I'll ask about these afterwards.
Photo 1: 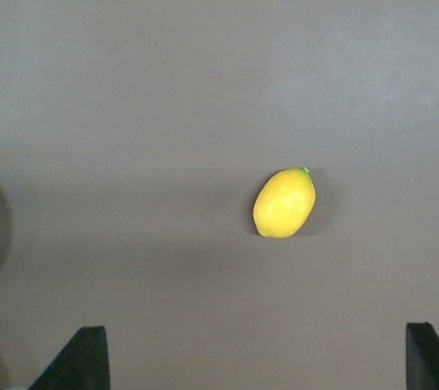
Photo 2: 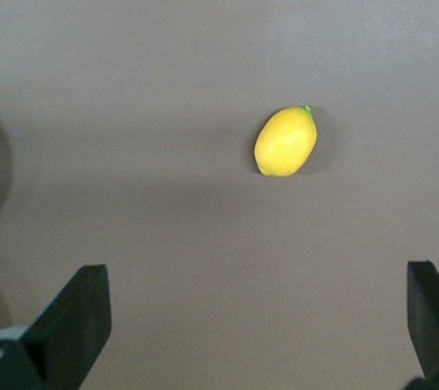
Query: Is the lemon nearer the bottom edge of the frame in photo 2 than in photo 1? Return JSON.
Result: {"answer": "no"}
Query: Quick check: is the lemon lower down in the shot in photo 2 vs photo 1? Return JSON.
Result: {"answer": "no"}
